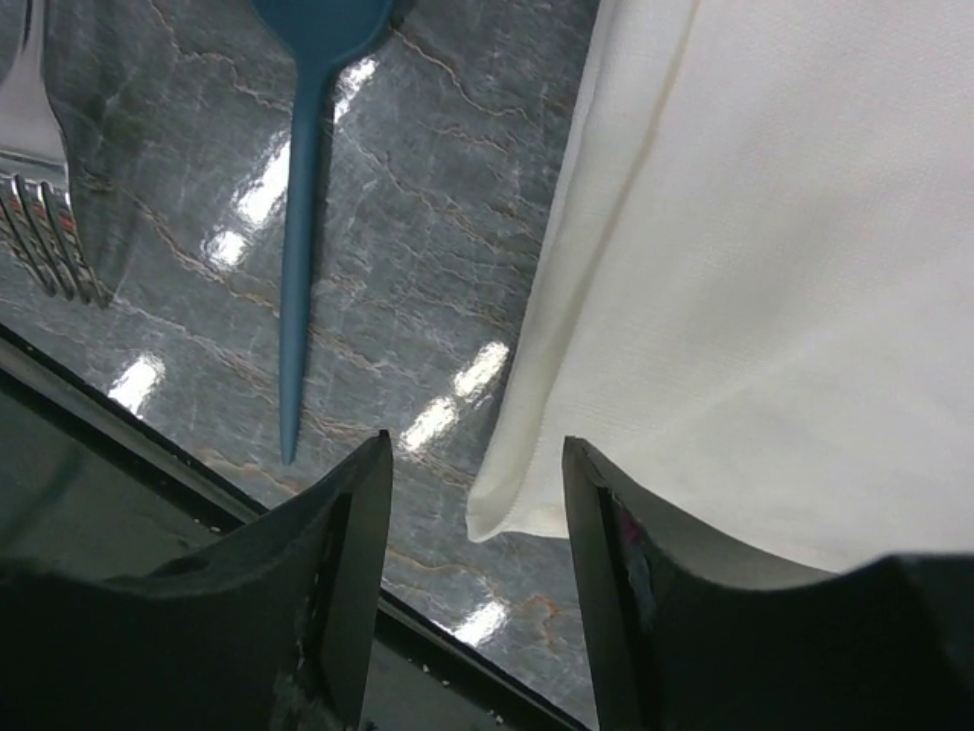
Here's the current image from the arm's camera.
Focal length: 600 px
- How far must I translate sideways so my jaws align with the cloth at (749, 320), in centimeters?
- 8.7 centimeters to the right.
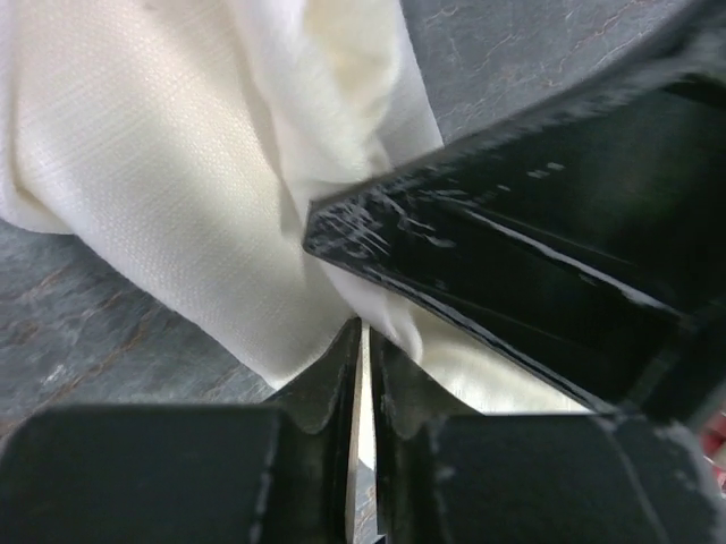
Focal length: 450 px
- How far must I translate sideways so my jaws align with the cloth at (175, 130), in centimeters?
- 4.3 centimeters to the left.
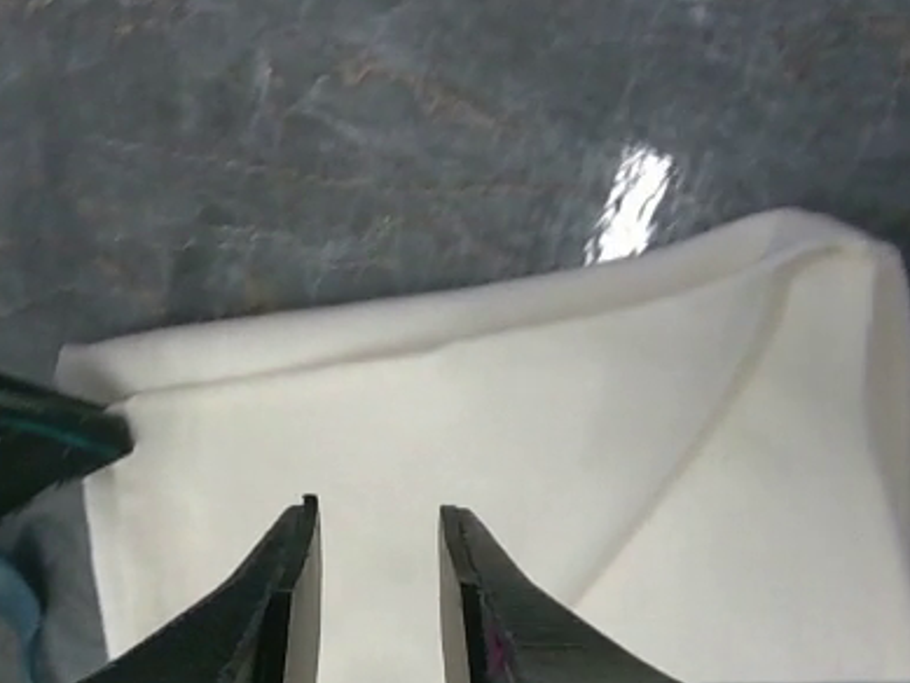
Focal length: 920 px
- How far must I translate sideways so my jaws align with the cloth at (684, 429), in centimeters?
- 6.7 centimeters to the right.
